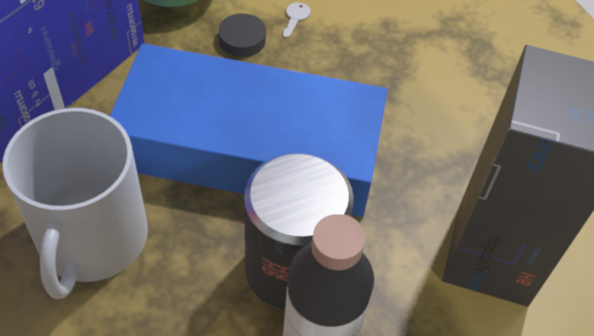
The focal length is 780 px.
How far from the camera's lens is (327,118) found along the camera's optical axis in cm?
63.8

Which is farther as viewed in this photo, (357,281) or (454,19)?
(454,19)

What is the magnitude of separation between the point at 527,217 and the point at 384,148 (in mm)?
195

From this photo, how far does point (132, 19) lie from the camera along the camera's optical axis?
0.708 metres

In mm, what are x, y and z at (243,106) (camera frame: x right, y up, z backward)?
(-44, 51, -641)

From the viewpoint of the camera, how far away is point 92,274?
591 mm

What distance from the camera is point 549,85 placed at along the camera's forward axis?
47.8 centimetres

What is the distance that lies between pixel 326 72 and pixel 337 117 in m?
0.111

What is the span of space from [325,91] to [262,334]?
208 millimetres

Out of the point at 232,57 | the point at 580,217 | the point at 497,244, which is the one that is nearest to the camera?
the point at 580,217

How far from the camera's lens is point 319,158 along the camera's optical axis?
543mm

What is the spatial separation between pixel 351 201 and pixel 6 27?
0.289 metres

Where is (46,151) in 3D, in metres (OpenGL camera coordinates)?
(-0.188, 0.012, -0.586)

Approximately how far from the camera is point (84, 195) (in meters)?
0.640

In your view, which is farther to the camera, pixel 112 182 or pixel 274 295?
pixel 112 182

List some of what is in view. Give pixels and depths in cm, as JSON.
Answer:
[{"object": "bottle", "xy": [329, 281], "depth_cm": 45.7}, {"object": "key", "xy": [295, 16], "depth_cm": 77.5}, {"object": "mug", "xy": [72, 175], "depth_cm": 62.4}, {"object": "box", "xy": [244, 120], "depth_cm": 63.3}]

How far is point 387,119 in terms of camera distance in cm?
70.8

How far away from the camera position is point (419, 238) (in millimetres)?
637
